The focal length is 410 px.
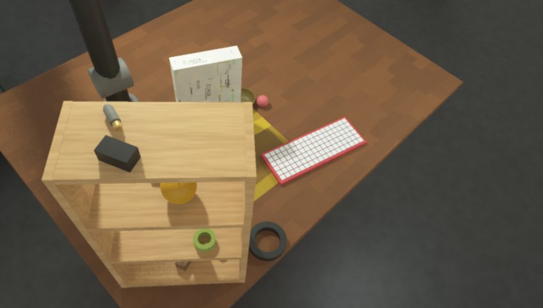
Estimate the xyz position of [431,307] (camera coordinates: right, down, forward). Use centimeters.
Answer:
(75.1, 71.5, 191.3)

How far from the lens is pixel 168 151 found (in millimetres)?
680

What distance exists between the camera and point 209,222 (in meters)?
0.816

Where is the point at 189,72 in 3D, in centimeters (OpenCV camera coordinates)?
(-23.4, -23.2, 116.1)

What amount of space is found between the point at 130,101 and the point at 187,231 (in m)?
0.614

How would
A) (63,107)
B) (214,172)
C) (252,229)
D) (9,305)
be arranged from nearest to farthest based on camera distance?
(214,172), (63,107), (252,229), (9,305)

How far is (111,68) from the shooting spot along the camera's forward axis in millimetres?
1230

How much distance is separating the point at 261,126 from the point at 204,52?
0.369m

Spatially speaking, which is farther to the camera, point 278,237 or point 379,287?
point 379,287

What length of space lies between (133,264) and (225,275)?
0.256 metres

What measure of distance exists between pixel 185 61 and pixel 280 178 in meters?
0.466

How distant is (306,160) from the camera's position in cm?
137.0

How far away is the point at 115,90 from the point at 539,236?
2.203 meters

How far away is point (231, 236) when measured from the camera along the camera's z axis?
1000 mm

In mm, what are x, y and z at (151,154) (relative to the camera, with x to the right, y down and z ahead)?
(-198, 2, 674)

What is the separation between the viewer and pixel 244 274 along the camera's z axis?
3.562 ft

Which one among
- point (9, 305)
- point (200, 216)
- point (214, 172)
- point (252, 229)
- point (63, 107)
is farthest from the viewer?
point (9, 305)

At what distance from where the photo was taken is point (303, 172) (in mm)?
1344

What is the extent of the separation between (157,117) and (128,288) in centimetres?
60.5

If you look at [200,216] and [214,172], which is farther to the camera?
[200,216]

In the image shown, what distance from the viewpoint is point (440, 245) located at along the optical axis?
2.092m

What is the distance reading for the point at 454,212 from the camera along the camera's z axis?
2207 mm

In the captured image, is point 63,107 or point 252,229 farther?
point 252,229
